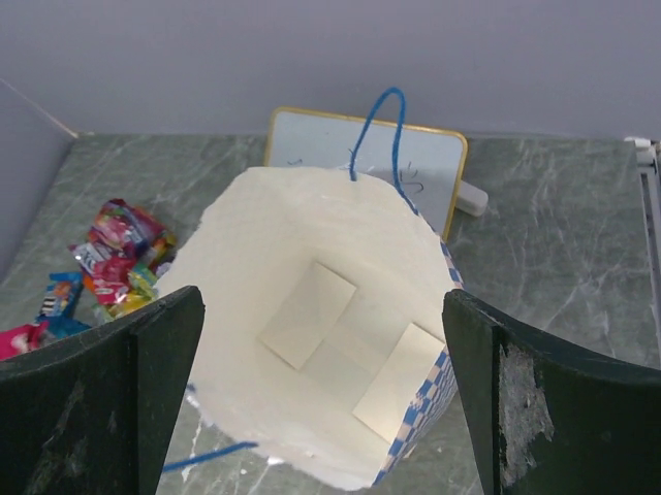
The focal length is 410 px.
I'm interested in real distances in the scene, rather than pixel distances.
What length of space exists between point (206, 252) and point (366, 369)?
11.48 inches

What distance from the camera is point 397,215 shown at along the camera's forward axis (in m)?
0.400

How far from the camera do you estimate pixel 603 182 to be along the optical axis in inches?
24.05

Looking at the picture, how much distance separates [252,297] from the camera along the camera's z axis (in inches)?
21.30

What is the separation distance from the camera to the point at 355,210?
1.467 feet

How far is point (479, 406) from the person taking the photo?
0.114 meters

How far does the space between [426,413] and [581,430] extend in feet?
0.877

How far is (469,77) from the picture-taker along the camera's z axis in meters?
0.591

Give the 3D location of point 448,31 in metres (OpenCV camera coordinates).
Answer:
(0.144, -0.279, 0.526)

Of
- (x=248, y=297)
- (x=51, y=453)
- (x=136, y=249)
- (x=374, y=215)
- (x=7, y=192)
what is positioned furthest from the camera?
(x=7, y=192)

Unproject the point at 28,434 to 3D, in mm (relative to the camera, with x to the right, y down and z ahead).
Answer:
(-47, 29, 60)

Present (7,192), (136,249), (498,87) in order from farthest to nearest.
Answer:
(7,192) > (136,249) > (498,87)

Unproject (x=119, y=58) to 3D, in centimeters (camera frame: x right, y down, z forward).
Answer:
(-37.2, -31.7, 68.2)

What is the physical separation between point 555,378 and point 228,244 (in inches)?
15.43

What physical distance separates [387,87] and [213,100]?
0.324m

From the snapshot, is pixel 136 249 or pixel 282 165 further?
pixel 136 249

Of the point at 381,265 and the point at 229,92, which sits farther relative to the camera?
the point at 229,92

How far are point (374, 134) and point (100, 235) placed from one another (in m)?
0.493

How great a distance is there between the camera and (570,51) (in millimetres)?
518

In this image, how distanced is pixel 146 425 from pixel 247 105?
2.333 ft

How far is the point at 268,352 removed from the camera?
61.2 centimetres

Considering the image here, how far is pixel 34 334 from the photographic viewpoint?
541mm

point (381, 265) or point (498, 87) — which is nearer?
point (381, 265)
